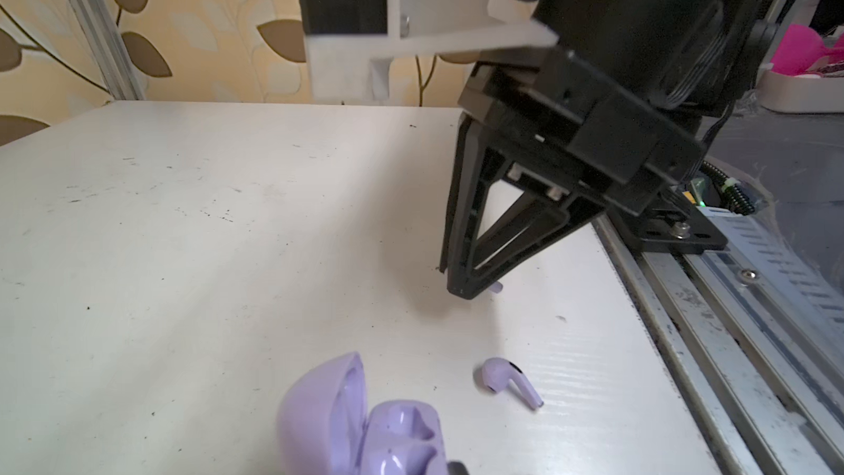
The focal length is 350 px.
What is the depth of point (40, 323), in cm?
22.1
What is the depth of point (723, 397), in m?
0.177
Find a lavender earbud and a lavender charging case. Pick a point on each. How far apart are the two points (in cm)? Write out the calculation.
Lavender earbud: pixel (500, 370), depth ≈ 17.7 cm
Lavender charging case: pixel (373, 463), depth ≈ 8.1 cm
Gap in the image plane ≈ 5.5 cm
Depth gap = 17.7 − 8.1 = 9.6 cm
Distance = √(gap in the image plane² + depth gap²) = √(5.5² + 9.6²) = 11.1 cm
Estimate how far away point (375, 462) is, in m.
0.081
